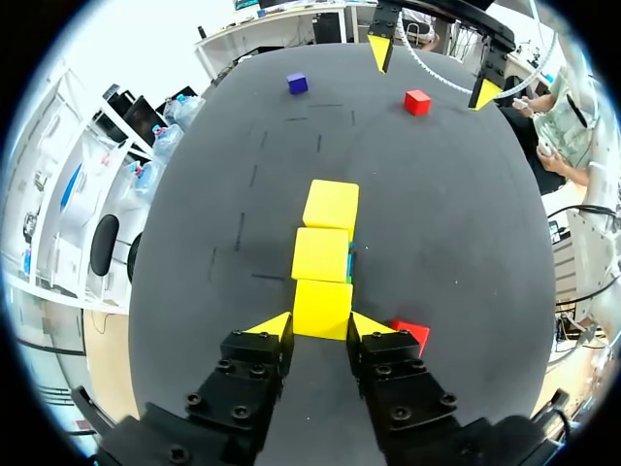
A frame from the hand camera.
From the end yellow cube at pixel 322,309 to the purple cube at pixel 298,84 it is 14.2 inches.
